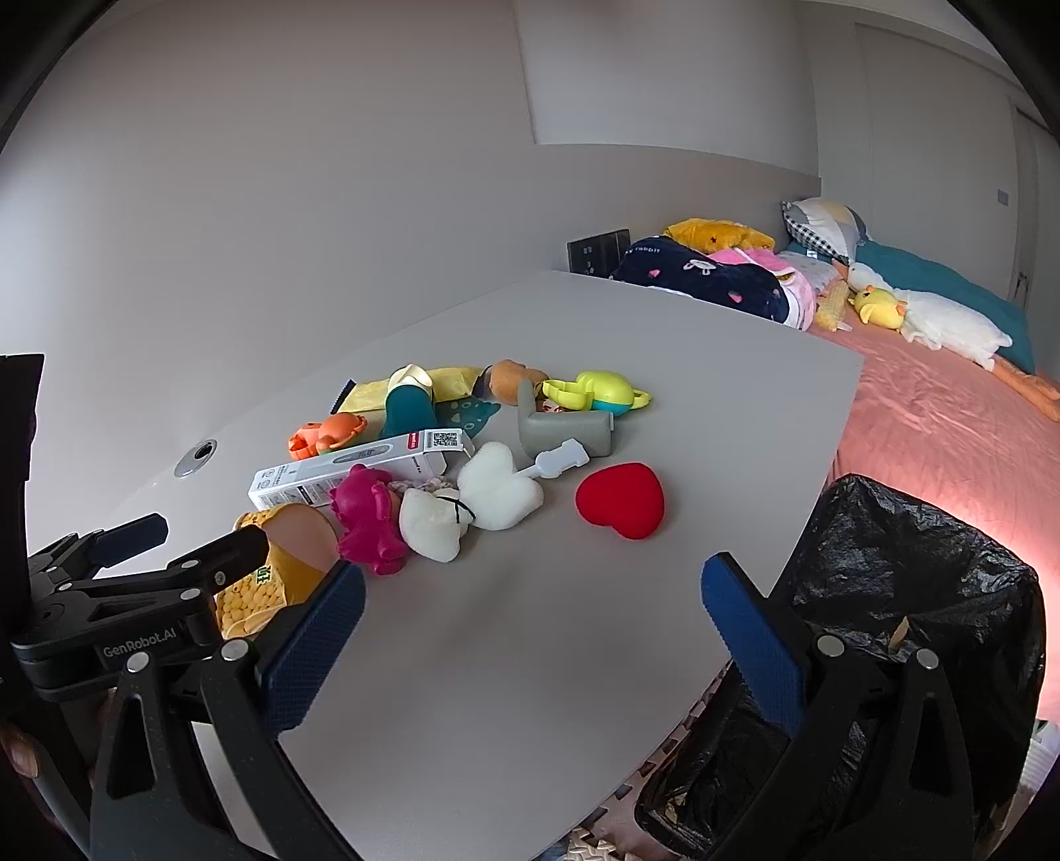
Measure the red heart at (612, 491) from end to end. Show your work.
Real span ≈ 4.7 cm
Edge pixels: (583, 480), (664, 512)
Apparent span = √((664 - 583)² + (512 - 480)²) = 87 px
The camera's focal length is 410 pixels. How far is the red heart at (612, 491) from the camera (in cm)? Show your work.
Depth = focal length · real span / apparent span = 410 · 4.7 / 87 = 22.1 cm
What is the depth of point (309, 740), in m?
0.132
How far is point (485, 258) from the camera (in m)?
0.543
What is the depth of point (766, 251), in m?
0.751
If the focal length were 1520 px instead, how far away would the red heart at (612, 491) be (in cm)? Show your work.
Depth = focal length · real span / apparent span = 1520 · 4.7 / 87 = 82.1 cm
